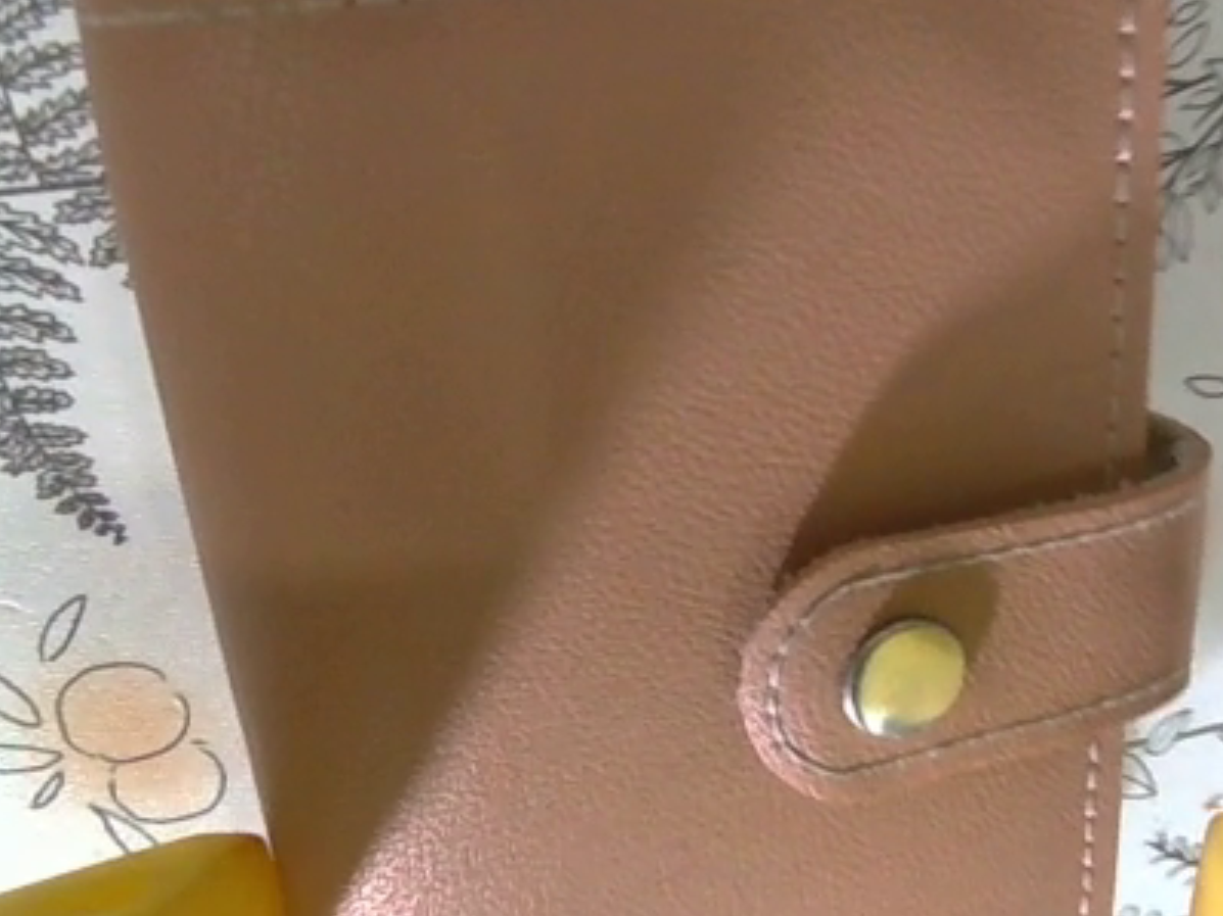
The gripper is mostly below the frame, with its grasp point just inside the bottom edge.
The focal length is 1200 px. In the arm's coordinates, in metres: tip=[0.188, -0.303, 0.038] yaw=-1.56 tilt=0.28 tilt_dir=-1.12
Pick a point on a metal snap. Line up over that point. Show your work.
Metal snap: at (902, 678)
Spot straight below the gripper: (729, 860)
Offset right in the picture ≈ 0.012 m
Offset up in the picture ≈ 0.018 m
Picture right, in the arm's axes = (cos(yaw), sin(yaw)) = (cos(-1.56), sin(-1.56)) = (0.011, -1.000)
Picture up, in the arm's axes = (-sin(yaw), cos(yaw)) = (1.000, 0.011)
Move = offset right · picture right + offset up · picture up = 0.012 · (0.011, -1.000) + 0.018 · (1.000, 0.011) = (0.018, -0.012) m
New position = tip + move = (0.188, -0.303) + (0.018, -0.012) = (0.206, -0.315) m
Distance to move = √(0.018² + (-0.012)²) = 0.022 m
Lined up to begin with (within 0.02 m)? 0.022 ≥ 0.02, so no
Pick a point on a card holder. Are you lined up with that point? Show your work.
Card holder: at (645, 507)
Spot straight below the gripper: (729, 860)
Offset right in the picture ≈ -0.006 m
Offset up in the picture ≈ 0.031 m
Picture right, in the arm's axes = (cos(yaw), sin(yaw)) = (cos(-1.56), sin(-1.56)) = (0.011, -1.000)
Picture up, in the arm's axes = (-sin(yaw), cos(yaw)) = (1.000, 0.011)
Move = offset right · picture right + offset up · picture up = -0.006 · (0.011, -1.000) + 0.031 · (1.000, 0.011) = (0.031, 0.006) m
New position = tip + move = (0.188, -0.303) + (0.031, 0.006) = (0.219, -0.297) m
Distance to move = √(0.031² + 0.006²) = 0.032 m
Lined up (within 0.02 m)? 0.032 ≥ 0.02, so no
